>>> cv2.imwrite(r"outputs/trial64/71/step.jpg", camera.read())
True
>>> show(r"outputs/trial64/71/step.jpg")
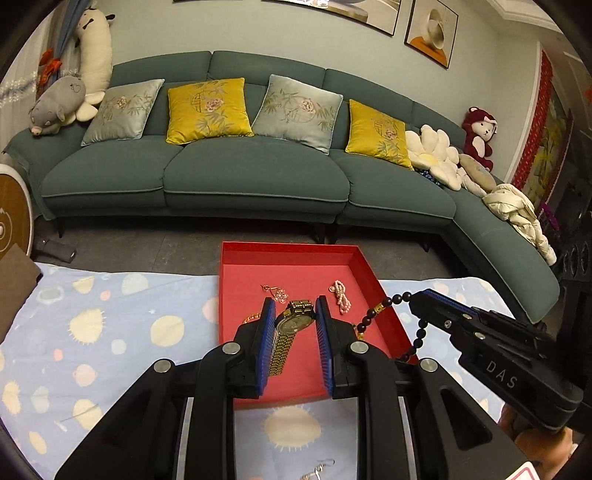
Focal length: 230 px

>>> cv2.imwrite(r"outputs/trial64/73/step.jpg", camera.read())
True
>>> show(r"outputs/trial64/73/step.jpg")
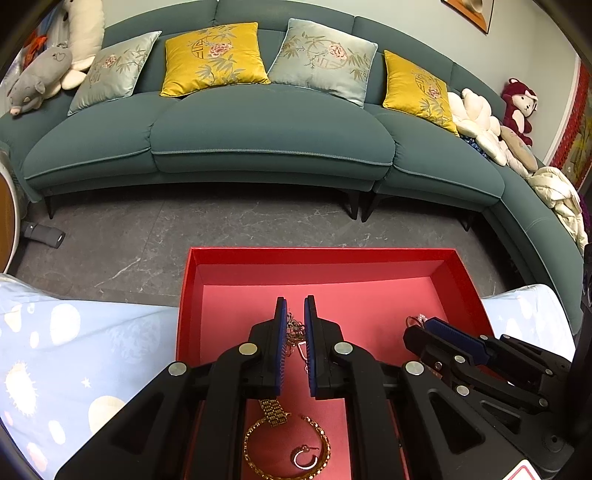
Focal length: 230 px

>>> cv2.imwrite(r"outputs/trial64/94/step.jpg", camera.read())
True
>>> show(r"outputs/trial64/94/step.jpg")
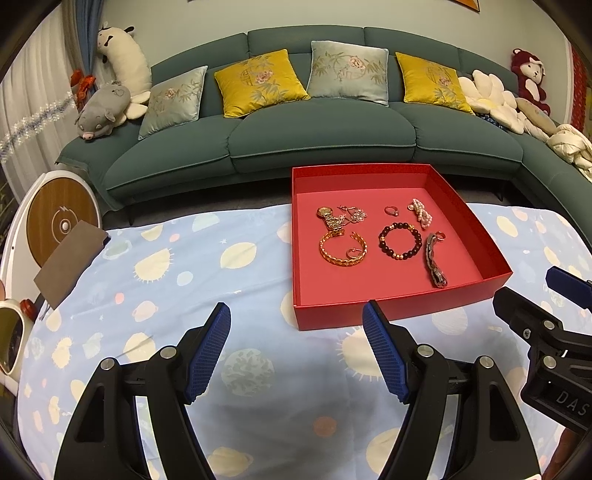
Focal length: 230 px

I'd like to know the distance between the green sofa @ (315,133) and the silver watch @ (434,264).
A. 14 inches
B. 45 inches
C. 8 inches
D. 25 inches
D. 25 inches

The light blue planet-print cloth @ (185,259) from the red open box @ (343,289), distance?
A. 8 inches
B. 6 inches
A. 8 inches

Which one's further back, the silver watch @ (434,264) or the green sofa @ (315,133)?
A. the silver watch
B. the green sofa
B. the green sofa

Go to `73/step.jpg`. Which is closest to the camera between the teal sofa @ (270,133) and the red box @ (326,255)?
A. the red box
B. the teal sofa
A. the red box

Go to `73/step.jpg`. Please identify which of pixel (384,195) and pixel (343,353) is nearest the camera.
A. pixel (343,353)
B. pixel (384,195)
A. pixel (343,353)

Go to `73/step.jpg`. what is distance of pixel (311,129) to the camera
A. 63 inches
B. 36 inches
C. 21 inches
C. 21 inches

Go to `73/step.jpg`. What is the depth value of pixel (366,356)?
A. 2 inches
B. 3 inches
B. 3 inches

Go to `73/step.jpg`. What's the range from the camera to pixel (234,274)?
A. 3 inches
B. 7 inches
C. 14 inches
B. 7 inches

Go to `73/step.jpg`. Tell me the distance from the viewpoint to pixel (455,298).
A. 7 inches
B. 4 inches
A. 7 inches

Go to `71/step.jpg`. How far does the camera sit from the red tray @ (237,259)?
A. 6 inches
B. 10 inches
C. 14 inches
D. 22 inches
C. 14 inches

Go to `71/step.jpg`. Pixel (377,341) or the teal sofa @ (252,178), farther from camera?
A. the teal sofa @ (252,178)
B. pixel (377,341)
A. the teal sofa @ (252,178)

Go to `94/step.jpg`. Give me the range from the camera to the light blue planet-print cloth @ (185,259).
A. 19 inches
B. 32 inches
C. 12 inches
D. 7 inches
C. 12 inches

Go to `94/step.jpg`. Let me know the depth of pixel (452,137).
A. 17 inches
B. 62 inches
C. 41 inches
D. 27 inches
D. 27 inches

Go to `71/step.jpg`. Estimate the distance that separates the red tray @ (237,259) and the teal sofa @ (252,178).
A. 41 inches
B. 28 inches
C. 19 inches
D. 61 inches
C. 19 inches

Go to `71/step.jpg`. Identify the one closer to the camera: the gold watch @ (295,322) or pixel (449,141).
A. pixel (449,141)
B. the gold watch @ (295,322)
B. the gold watch @ (295,322)

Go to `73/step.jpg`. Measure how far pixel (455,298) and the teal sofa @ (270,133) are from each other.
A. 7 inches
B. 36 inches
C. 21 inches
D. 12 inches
C. 21 inches

